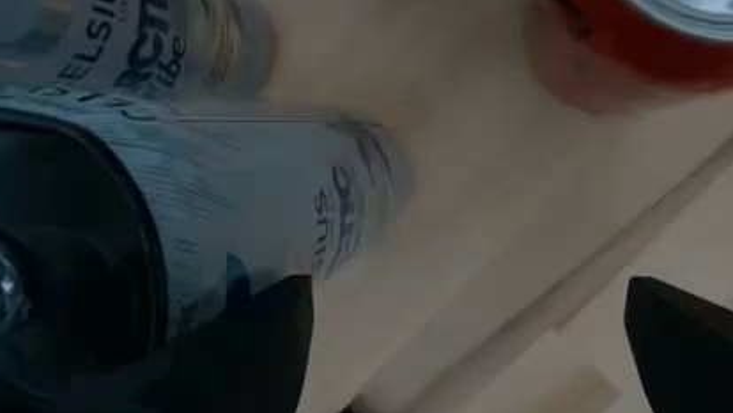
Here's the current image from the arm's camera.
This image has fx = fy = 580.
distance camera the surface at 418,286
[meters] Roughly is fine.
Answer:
The depth is 0.23 m.
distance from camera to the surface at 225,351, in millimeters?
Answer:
The depth is 73 mm.
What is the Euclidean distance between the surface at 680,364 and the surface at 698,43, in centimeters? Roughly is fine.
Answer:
5 cm or so.
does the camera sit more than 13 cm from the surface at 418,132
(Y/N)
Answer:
Y
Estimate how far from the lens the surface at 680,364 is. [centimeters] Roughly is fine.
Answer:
I'd say 8 cm.
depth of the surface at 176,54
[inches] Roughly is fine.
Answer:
Depth: 7 in.
